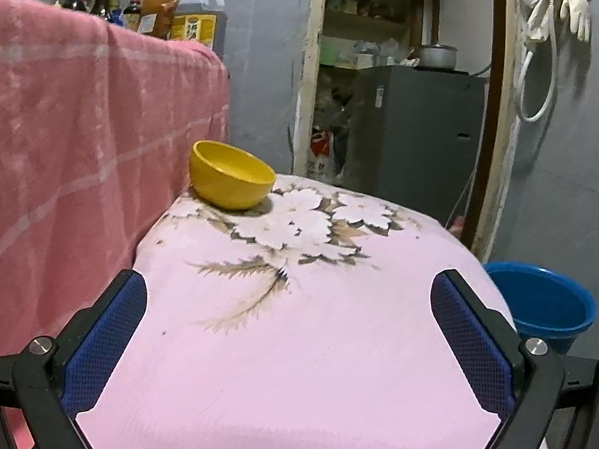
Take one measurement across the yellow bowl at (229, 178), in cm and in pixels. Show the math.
Real size: about 12.3 cm
Edges: (189, 161), (268, 193)
Size in the image = sqrt((268 - 189)^2 + (193 - 161)^2) = 85 px
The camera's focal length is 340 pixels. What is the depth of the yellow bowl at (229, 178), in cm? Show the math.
Distance from the camera = focal length * real size / size in the image = 340 * 12.3 / 85 = 49.2 cm
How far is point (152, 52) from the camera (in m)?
0.35
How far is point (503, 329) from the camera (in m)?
0.07
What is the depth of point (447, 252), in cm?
45.5
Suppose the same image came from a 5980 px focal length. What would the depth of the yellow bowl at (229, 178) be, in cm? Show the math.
Distance from the camera = focal length * real size / size in the image = 5980 * 12.3 / 85 = 865.3 cm
